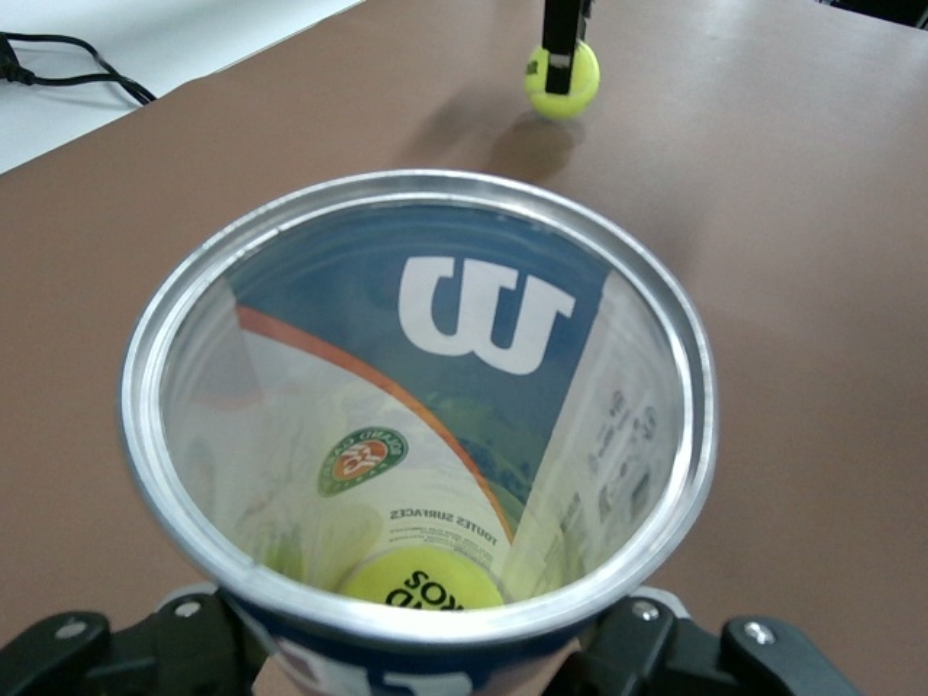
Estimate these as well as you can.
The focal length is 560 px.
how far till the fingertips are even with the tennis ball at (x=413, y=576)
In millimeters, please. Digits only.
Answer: 48
